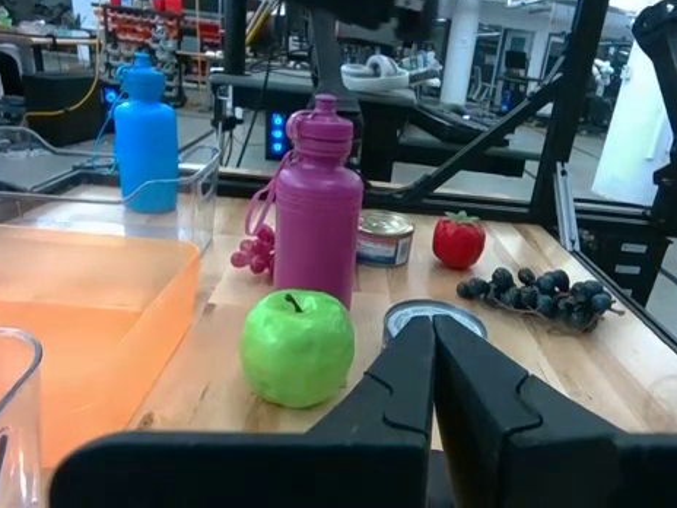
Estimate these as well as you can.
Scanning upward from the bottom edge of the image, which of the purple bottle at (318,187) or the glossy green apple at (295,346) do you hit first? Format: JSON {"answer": "the glossy green apple"}
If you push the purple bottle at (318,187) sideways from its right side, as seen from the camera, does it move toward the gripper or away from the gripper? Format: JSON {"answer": "away from the gripper"}
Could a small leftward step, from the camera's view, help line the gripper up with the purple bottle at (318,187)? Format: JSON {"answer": "yes"}
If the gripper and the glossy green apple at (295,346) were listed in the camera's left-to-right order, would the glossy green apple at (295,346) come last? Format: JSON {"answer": "no"}
